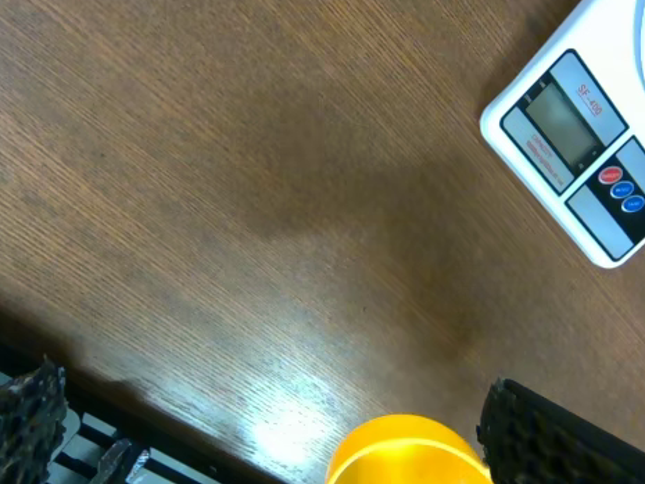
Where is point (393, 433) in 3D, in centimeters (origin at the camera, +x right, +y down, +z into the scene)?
(2.6, 7.0, 16.8)

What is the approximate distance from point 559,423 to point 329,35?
21.4 centimetres

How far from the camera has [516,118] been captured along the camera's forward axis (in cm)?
26.7

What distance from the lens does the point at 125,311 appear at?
0.239 metres

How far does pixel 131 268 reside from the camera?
0.768 ft

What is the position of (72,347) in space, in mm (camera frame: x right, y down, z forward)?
(-137, 58, 234)

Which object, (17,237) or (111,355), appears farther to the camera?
(111,355)

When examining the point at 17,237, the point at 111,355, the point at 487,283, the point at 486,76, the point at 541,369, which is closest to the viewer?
the point at 17,237

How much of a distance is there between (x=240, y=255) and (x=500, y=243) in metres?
0.171

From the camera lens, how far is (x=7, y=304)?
0.218 m

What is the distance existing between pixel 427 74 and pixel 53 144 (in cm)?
20.3

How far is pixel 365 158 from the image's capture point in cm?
26.1

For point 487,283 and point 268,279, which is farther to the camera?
point 487,283

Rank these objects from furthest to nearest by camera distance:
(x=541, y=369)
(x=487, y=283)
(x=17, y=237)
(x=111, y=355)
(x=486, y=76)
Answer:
(x=541, y=369)
(x=487, y=283)
(x=486, y=76)
(x=111, y=355)
(x=17, y=237)

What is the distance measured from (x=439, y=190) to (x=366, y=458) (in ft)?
0.535

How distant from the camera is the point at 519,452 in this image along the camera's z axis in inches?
3.55

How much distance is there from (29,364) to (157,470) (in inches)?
3.72

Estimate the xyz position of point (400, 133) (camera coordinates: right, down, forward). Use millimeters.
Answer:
(44, -62, 264)

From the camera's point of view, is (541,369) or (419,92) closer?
(419,92)

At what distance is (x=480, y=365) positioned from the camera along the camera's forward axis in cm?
32.9

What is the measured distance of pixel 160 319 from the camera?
246 mm

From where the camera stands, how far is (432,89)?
0.864ft

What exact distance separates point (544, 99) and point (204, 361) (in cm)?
24.8
